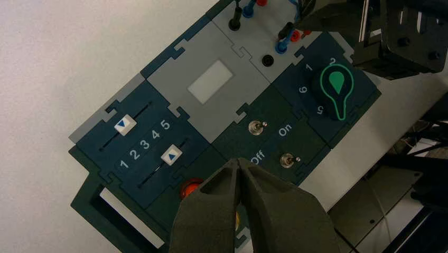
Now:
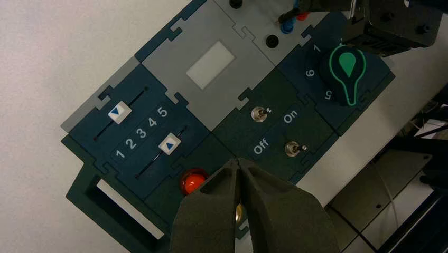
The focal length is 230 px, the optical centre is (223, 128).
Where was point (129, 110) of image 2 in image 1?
[134, 123]
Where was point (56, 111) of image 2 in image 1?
[62, 123]
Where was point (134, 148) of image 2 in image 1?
[137, 159]
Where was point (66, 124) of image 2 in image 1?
[74, 136]
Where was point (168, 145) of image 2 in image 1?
[170, 156]
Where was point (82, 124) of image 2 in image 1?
[89, 135]
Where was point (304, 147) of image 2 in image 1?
[297, 159]
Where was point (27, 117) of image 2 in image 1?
[33, 128]
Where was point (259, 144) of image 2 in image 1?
[255, 155]
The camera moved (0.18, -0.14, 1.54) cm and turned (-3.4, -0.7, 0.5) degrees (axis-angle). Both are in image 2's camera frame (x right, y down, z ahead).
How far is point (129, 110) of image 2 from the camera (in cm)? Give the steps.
Match in image 1: (134, 123)
Lens distortion: small
With the camera's turn undone = (134, 123) rotated by (3.4, 0.7, -0.5) degrees = (137, 110)
Shift in x = 137 - 129 = 8 px, too small to triangulate
Depth by eye ≈ 22.3 cm
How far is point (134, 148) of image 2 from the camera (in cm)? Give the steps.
Match in image 1: (137, 159)
Lens distortion: small
With the camera's turn undone = (137, 159) rotated by (3.4, 0.7, -0.5) degrees = (141, 146)
Shift in x = 141 - 134 = 7 px, too small to triangulate
Depth by eye ≈ 23.0 cm
